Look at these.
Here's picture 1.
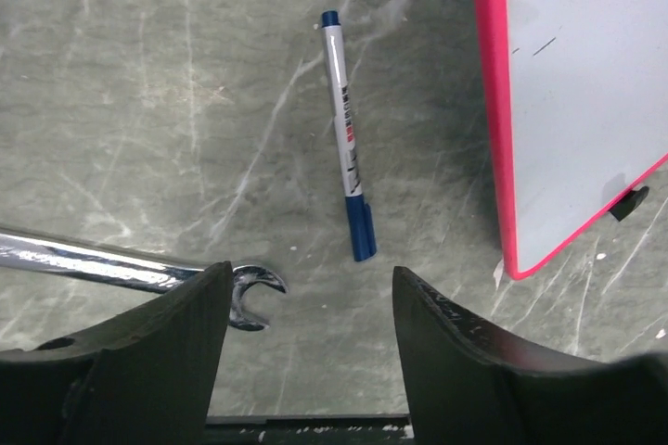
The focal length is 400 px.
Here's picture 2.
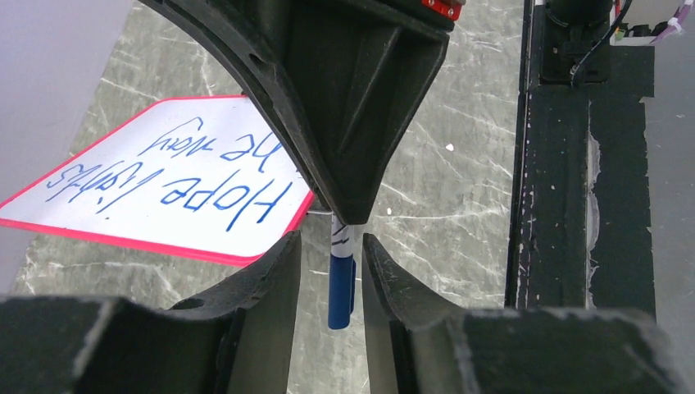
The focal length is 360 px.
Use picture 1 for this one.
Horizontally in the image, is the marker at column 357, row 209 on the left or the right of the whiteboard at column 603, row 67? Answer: left
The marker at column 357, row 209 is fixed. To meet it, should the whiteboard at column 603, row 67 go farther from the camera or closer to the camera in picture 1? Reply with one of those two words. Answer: farther
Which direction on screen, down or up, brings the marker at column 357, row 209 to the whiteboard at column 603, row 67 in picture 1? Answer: up
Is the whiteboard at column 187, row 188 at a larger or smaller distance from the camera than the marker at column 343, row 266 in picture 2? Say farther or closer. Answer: farther
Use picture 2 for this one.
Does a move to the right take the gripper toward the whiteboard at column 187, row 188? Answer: Nope
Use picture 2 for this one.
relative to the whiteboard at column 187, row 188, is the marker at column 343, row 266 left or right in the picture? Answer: right
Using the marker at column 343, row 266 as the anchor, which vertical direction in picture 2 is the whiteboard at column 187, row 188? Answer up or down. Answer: up
